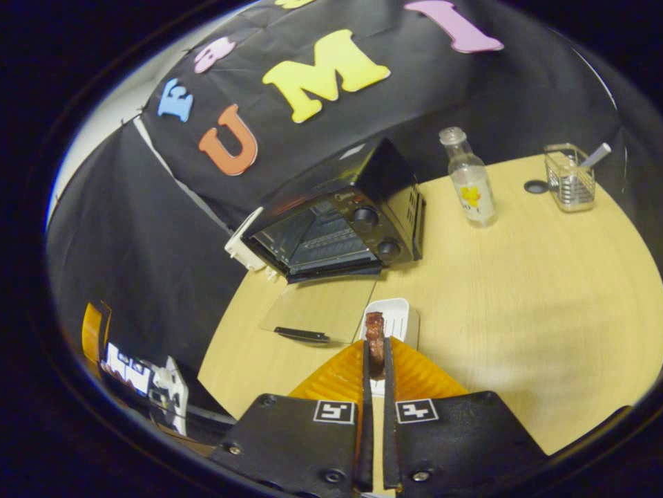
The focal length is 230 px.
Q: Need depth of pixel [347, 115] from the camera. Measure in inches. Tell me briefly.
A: Along the camera's viewing axis, pixel [347, 115] is 21 in out.
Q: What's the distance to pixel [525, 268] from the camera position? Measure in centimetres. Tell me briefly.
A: From the lens, pixel [525, 268] is about 22 cm away.
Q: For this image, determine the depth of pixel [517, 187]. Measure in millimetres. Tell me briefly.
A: From the lens, pixel [517, 187] is about 320 mm away.
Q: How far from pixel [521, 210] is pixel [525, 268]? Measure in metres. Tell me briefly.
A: In the real scene, pixel [525, 268] and pixel [521, 210] are separated by 0.15 m, point to point.
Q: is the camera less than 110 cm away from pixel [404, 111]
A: yes
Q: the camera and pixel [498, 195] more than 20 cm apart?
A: yes
